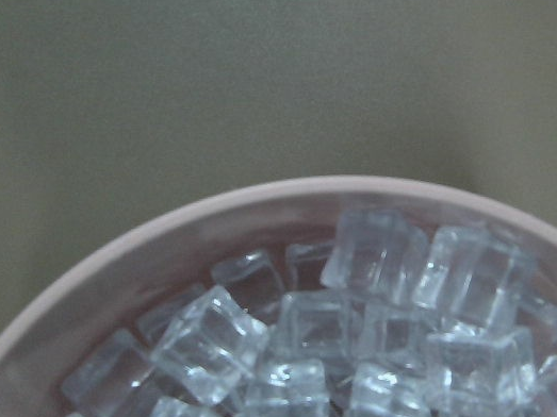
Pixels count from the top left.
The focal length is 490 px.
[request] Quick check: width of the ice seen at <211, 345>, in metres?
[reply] 0.030 m
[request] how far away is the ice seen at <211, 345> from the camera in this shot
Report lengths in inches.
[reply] 6.2 in
